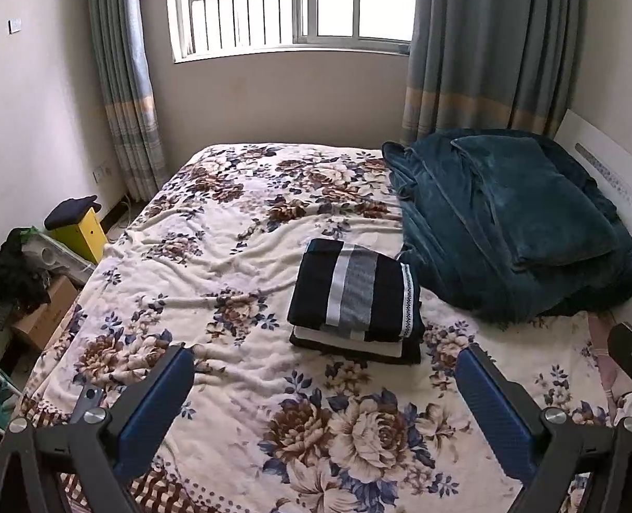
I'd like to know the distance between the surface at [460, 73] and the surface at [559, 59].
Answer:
Looks like 47.9 cm.
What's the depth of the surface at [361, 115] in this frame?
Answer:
It's roughly 134.4 cm from the lens.
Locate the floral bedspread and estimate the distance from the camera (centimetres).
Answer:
[237, 265], 75.5 cm
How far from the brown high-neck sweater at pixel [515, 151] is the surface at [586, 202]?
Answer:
The camera can't see the brown high-neck sweater from here.
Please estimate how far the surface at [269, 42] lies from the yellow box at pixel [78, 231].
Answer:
About 125.3 cm apart.
